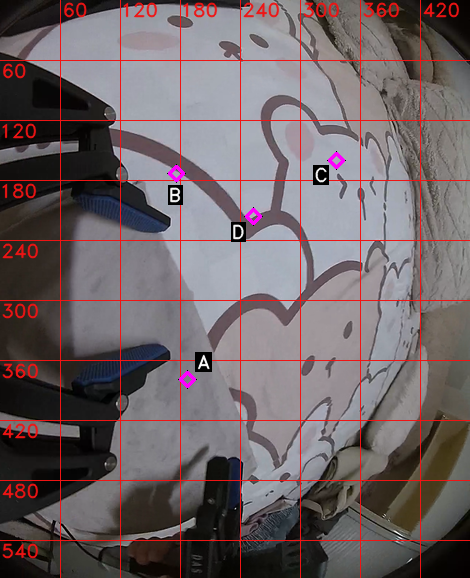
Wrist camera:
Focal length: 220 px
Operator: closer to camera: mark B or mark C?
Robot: mark B
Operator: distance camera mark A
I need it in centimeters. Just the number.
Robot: 13.4
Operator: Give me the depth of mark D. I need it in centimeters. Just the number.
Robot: 15.0
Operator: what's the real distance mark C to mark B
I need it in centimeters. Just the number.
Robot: 18.3
